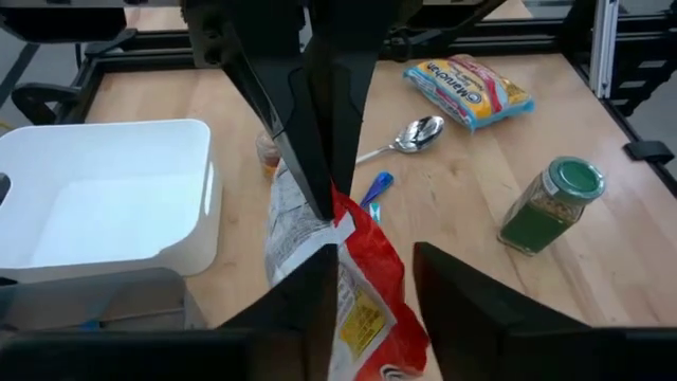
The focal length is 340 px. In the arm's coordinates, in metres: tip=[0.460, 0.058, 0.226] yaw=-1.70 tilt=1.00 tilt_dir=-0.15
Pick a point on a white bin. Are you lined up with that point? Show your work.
White bin: pixel (107, 201)
Where the gripper would land if it went straight down: (371, 261)
Error right in the image ≈ -0.261 m
Error up in the image ≈ 0.168 m
Image right, in the arm's axes = (cos(yaw), sin(yaw)) = (cos(-1.70), sin(-1.70)) = (-0.129, -0.992)
Image up, in the arm's axes = (-sin(yaw), cos(yaw)) = (0.992, -0.129)
Move = error right × image right + error up × image up = -0.261 × (-0.129, -0.992) + 0.168 × (0.992, -0.129) = (0.200, 0.237) m
Target = tip + move = (0.460, 0.058) + (0.200, 0.237) = (0.660, 0.295) m
Length of the move = √(0.200² + 0.237²) = 0.310 m
Lined up (within 0.02 m)? 0.310 ≥ 0.02, so no
